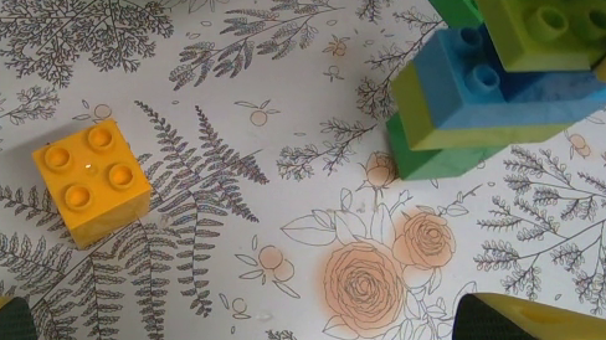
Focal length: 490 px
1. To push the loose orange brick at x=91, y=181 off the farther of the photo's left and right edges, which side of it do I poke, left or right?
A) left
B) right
A)
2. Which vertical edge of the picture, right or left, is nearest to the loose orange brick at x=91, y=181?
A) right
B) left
B)
